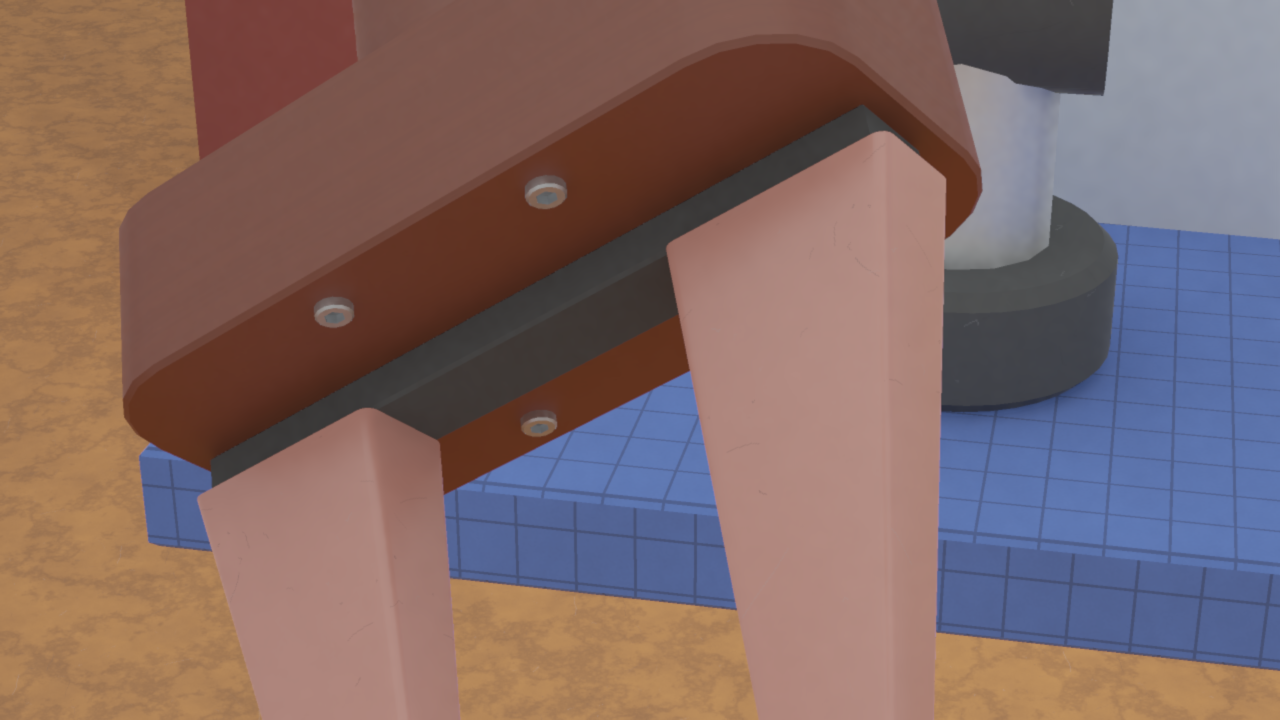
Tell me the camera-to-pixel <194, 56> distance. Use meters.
2.820
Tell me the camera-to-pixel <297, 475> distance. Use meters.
0.306
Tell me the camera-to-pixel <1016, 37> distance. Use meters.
0.588
